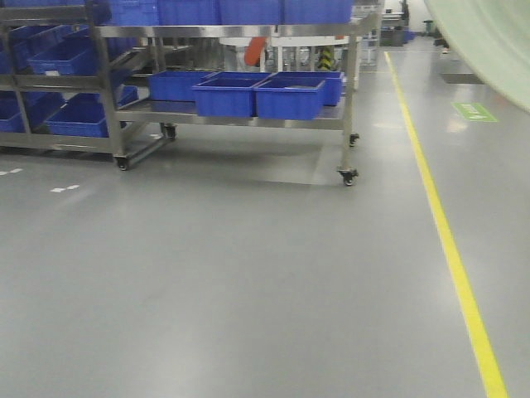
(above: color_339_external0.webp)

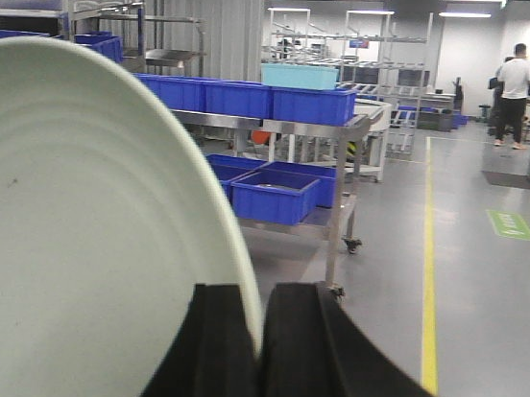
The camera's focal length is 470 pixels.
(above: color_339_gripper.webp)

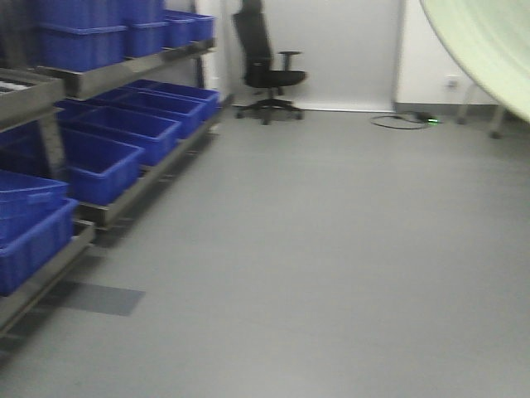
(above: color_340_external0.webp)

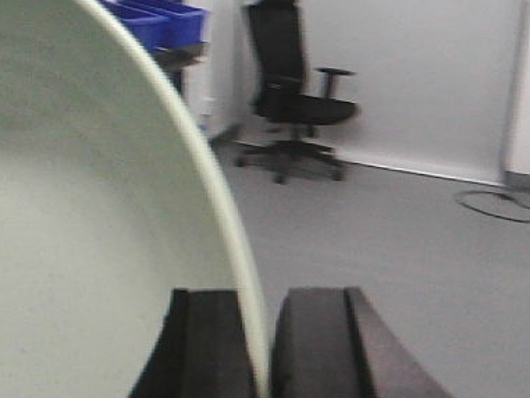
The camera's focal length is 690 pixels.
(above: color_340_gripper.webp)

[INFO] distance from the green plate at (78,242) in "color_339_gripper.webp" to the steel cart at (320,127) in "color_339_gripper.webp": 79.9 inches
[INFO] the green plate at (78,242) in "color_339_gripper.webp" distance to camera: 6.7 inches
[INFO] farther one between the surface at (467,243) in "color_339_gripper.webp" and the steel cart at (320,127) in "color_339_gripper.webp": the surface at (467,243) in "color_339_gripper.webp"
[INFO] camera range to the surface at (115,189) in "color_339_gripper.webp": 6.4 inches
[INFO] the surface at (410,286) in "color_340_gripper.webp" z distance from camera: 95.7 inches
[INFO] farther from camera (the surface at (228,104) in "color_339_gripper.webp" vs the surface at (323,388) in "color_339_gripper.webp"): the surface at (228,104) in "color_339_gripper.webp"
